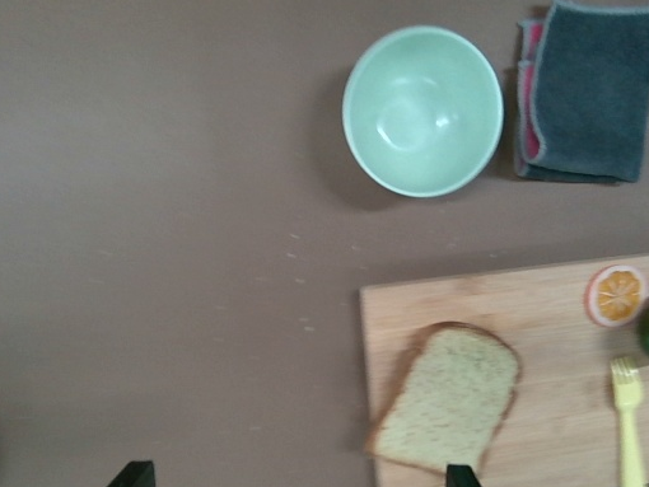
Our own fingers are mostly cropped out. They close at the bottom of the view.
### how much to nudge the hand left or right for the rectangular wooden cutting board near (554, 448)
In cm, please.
right by 22.7

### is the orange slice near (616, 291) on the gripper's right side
yes

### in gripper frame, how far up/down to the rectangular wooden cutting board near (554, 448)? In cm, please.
down by 12.6

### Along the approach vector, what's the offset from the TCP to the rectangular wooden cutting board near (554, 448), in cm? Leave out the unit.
30.4

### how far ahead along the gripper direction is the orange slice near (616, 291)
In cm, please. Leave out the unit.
28.8

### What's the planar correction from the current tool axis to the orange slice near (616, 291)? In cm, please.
right by 26.9 and up by 3.1

